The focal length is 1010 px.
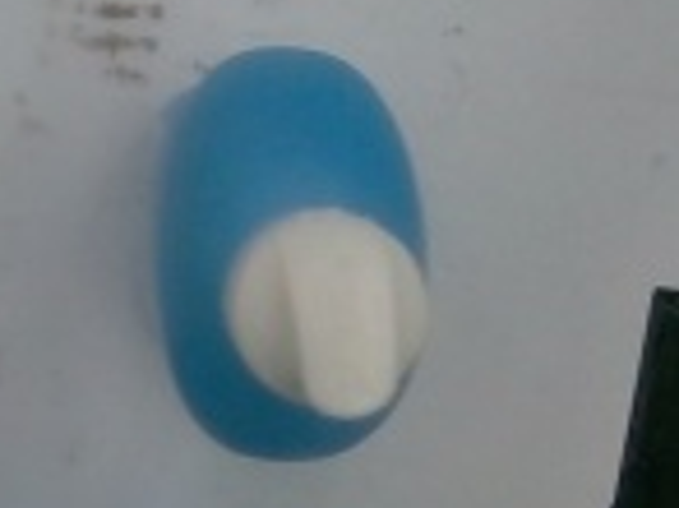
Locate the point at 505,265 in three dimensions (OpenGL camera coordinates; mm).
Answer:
(56, -4, -383)

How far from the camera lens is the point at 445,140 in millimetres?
374

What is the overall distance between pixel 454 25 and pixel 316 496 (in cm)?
17.5

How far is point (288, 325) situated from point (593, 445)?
256 millimetres

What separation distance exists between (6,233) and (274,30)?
11.8 cm

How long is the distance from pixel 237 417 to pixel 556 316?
219mm

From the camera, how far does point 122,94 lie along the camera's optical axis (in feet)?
1.130

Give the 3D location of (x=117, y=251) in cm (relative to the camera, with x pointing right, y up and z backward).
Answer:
(-7.8, 0.1, -34.8)

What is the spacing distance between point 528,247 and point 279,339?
230mm

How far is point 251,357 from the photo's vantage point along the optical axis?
0.173m

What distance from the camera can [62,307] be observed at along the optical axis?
34.4 cm

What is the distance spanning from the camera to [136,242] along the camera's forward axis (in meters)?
0.349

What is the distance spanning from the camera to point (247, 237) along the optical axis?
183 mm

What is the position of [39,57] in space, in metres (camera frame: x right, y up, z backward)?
(-0.103, 0.069, -0.336)

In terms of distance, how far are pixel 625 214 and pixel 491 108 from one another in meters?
0.062

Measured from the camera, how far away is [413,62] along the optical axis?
36.9 cm

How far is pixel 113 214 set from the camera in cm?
34.7

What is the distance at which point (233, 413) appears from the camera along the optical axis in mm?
192
